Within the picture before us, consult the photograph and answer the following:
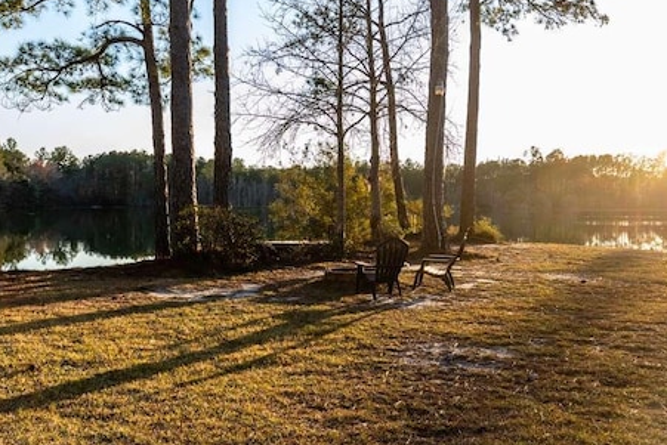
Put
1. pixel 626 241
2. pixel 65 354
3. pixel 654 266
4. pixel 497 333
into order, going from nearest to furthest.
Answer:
pixel 65 354, pixel 497 333, pixel 654 266, pixel 626 241

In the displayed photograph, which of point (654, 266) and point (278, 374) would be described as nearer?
point (278, 374)

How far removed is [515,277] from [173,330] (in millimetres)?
6511

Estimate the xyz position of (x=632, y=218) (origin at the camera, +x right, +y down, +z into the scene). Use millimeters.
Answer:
(29175, -424, 55165)

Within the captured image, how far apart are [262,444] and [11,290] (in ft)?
21.8

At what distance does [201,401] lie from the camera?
12.5ft

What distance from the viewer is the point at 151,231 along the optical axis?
41.9 metres

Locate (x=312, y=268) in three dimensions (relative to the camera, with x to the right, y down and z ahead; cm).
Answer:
(-40, 88, 1096)

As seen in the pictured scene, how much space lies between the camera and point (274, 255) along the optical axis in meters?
11.3

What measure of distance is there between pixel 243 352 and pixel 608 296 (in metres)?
5.76

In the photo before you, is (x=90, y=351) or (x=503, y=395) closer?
(x=503, y=395)

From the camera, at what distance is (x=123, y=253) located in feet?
81.3

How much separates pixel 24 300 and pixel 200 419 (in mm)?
4999

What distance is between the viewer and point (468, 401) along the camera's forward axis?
3.87 meters

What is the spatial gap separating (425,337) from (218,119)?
273 inches

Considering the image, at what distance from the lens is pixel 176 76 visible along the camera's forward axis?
10.0 metres

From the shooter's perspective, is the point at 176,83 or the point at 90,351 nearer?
the point at 90,351

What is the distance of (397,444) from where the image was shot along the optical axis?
3.19 meters

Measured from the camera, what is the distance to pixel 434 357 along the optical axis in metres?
5.00

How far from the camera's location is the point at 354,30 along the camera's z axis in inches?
532

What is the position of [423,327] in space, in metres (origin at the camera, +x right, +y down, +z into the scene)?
(0.97, 1.13, 6.13)

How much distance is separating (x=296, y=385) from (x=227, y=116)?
7.82 metres

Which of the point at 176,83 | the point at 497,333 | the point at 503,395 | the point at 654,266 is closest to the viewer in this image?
the point at 503,395
